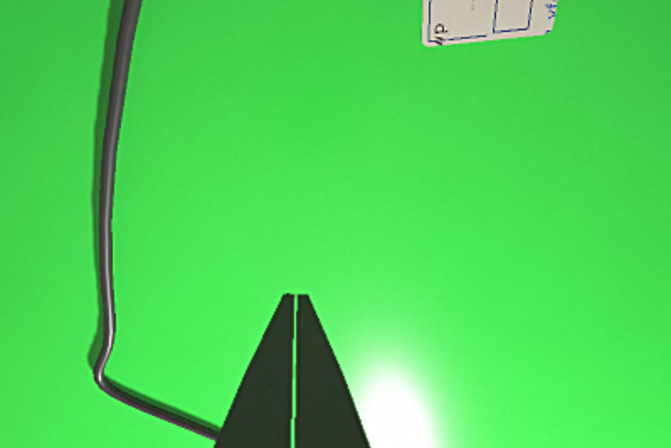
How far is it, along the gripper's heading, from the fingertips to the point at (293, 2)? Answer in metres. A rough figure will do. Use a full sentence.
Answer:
To be level with the point at (293, 2), the gripper must still advance 0.08 m.
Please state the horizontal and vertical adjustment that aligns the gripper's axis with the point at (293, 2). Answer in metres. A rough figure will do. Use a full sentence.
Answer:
The gripper is lined up with the point at (293, 2) once it moves 0.00 m to the left and 0.09 m up.
